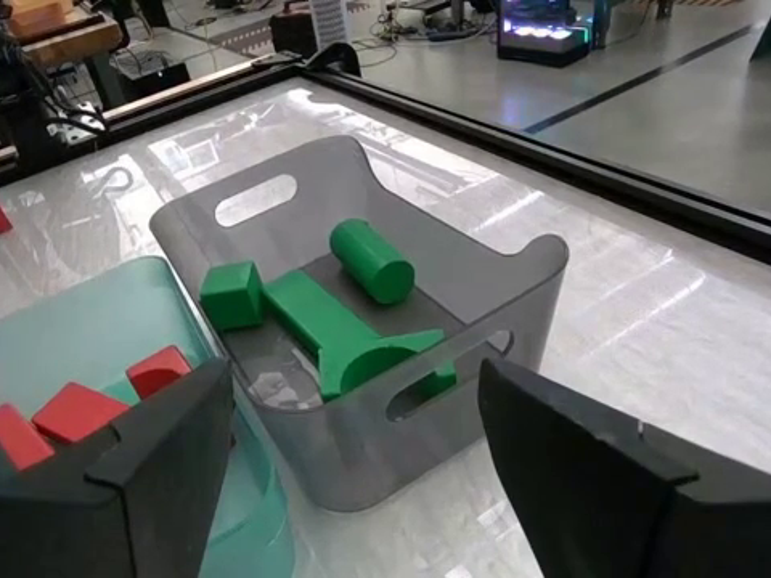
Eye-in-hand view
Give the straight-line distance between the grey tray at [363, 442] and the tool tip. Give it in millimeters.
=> 90
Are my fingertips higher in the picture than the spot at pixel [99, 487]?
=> yes
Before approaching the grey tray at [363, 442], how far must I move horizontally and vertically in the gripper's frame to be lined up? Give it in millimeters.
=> right 8, then down 64
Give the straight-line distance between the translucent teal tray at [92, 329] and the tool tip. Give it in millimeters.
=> 230
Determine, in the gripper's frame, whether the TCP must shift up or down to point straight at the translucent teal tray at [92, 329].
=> down
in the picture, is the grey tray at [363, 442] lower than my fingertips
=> yes
